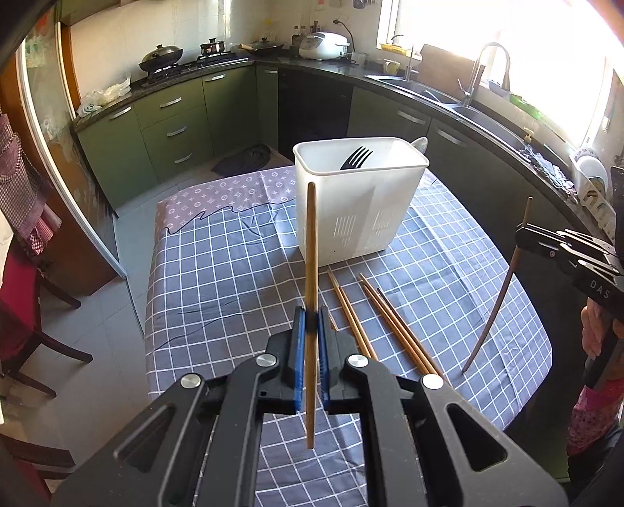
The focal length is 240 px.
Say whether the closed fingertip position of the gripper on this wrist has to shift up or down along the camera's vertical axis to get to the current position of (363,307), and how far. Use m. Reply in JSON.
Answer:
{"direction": "down", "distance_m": 0.032}

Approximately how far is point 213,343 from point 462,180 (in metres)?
0.93

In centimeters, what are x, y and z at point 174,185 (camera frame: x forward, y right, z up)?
(153.4, -101.5, 52.4)

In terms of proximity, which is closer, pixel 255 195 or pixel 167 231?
pixel 167 231

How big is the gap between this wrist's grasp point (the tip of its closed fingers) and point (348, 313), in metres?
0.17

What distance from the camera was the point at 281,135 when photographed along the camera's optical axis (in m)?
1.53

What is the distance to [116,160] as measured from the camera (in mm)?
1073

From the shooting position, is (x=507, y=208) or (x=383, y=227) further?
(x=507, y=208)

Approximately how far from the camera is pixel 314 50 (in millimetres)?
1102

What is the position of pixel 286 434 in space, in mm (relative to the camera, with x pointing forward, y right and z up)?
(201, -25, -189)

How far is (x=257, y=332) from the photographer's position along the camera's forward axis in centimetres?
27.2

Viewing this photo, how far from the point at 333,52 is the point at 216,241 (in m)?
1.53

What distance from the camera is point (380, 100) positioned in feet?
2.70

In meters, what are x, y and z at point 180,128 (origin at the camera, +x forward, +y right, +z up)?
(1.272, -0.864, 0.850)

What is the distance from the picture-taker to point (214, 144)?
1.54m

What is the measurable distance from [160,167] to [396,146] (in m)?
1.66

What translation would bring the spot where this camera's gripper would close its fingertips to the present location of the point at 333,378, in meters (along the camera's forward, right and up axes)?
(-0.059, 0.008, -0.006)

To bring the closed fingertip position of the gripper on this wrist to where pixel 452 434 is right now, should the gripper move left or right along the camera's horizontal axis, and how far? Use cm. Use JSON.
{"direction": "right", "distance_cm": 3.8}

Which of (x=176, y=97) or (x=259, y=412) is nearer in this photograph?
(x=259, y=412)

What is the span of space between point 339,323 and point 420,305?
117 mm

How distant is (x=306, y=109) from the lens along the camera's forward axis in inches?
47.26

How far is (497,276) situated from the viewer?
33.5 cm

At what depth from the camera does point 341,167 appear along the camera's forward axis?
0.870 feet

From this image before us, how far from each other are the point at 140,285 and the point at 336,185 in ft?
4.20

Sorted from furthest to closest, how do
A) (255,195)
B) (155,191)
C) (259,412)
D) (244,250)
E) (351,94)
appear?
(155,191) → (351,94) → (255,195) → (244,250) → (259,412)

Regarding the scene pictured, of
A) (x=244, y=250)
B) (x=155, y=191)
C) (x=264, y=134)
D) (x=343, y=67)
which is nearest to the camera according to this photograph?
(x=244, y=250)

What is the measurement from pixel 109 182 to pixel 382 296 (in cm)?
173.9
